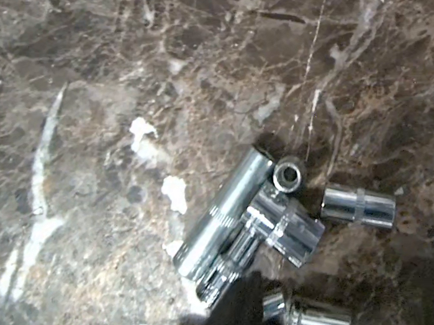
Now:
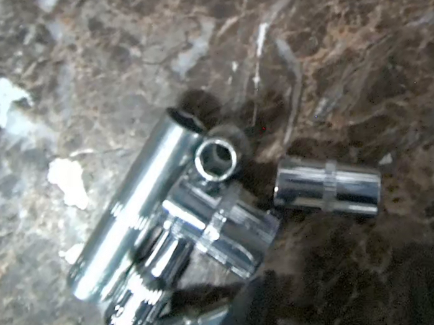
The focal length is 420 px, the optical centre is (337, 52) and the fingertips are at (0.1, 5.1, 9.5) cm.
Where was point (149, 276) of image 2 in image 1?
[230, 262]
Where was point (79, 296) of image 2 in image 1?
[180, 275]
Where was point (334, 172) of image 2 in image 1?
[363, 196]
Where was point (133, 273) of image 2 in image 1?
[219, 259]
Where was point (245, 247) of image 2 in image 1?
[300, 243]
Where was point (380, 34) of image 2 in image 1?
[397, 101]
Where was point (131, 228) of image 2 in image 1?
[221, 225]
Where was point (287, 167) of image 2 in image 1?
[330, 190]
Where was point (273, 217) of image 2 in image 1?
[320, 223]
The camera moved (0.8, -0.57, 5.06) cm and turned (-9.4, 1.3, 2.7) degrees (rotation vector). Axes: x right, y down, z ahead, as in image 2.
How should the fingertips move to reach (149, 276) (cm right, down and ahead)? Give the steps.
In image 1: (230, 262)
Lens distortion: small
Corrected for the turn = (230, 262) rotated by (9.4, -1.3, -2.7) degrees = (235, 187)
Disparity in y = 187 − 276 = -89 px
Pixels from centre = 187 − 52 = 135 px
Depth = (focal length × move down − pixels from centre × move ahead) / disparity = (420 × (-0.57) − 135 × 5.06) / (-89) = (-239.4 − 683.1) / (-89) = -922.5 / (-89) = 10.4 cm
Right of the camera ≈ -4.7 cm
Down from the camera ≈ 5.2 cm
From the fingertips = (right, down, depth) − fingertips = (-4.7, 5.2, 10.4) − (0.1, 5.1, 9.5) = (-4.8, 0.1, 0.9) cm
Between the fingers? maybe
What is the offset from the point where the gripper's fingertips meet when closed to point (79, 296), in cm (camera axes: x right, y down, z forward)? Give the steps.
In image 1: (180, 275)
Lens distortion: small
Corrected for the turn = (180, 275) rotated by (9.4, -1.3, -2.7) degrees = (189, 201)
Disparity in x = 189 − 79 = 110 px
Pixels from centre = 189 − 337 = -148 px
Depth = (focal length × move right − pixels from centre × move ahead) / disparity = (420 × 0.8 − (-148) × 5.06) / 110 = (336 − (-748.88)) / 110 = 1084.88 / 110 = 9.9 cm
Right of the camera ≈ -6.0 cm
Down from the camera ≈ 5.3 cm
From the fingertips = (right, down, depth) − fingertips = (-6.0, 5.3, 9.9) − (0.1, 5.1, 9.5) = (-6.1, 0.2, 0.4) cm
Between the fingers? no
